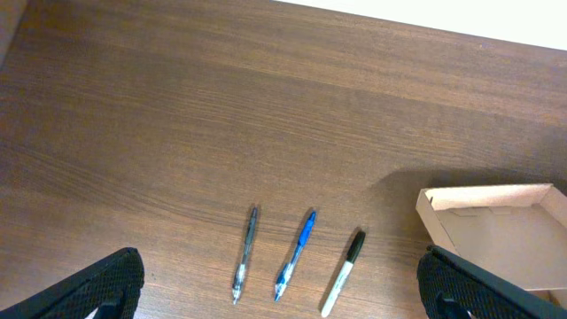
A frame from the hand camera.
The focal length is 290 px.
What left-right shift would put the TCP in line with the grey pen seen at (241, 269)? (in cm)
6.5 centimeters left
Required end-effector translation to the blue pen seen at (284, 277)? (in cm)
0.1 centimeters right, then 27.6 centimeters down, then 23.8 centimeters forward
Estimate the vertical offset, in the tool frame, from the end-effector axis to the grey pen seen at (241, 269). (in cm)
26.8 centimeters down
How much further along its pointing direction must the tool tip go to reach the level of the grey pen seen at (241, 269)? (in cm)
24.6 centimeters
